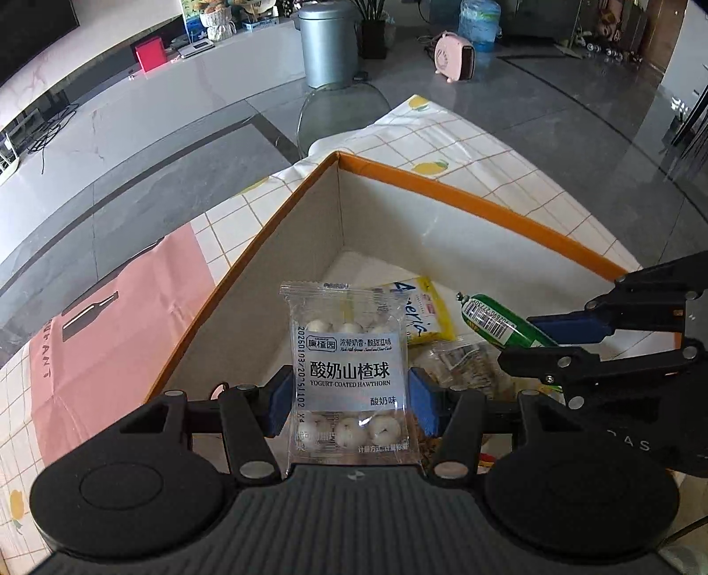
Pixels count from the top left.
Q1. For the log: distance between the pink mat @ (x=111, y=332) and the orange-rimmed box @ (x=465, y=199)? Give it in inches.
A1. 13.9 in.

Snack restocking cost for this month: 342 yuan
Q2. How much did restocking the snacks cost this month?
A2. Restocking the snacks cost 342 yuan this month.

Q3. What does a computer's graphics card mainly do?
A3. Renders images for display

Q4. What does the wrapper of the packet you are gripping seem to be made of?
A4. It seems to be made of clear, thin plastic.

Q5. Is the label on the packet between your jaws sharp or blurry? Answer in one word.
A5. Sharp

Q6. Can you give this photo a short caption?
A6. A robot gripper holds a packet of yogurt coated hawthorn over an open box of snacks.

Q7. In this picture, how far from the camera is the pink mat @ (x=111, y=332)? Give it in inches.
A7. 10.9 in.

